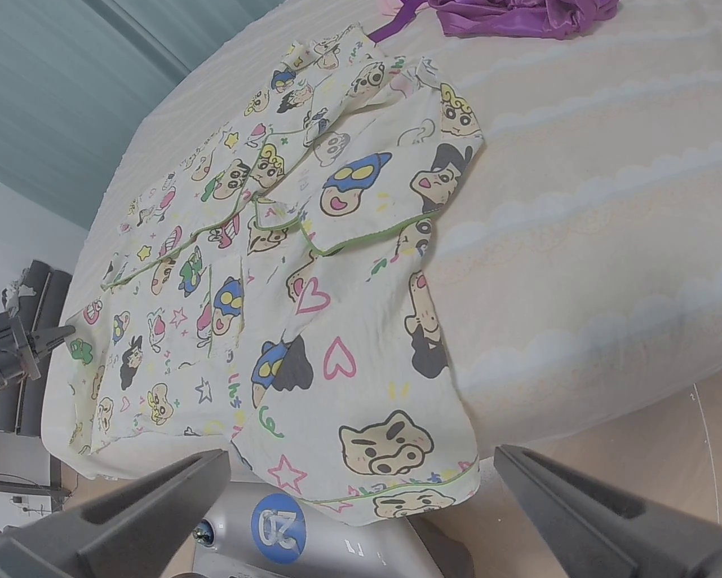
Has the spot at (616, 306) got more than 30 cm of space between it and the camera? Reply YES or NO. NO.
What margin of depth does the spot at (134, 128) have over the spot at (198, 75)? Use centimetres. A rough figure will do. The offset in depth of the spot at (134, 128) relative to the spot at (198, 75) is 48 cm.
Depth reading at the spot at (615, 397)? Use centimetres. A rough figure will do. The distance between the lens and the spot at (615, 397) is 12 cm.
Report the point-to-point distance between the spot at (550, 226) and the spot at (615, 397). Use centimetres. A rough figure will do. The estimated distance from the spot at (615, 397) to the spot at (550, 226) is 10 cm.
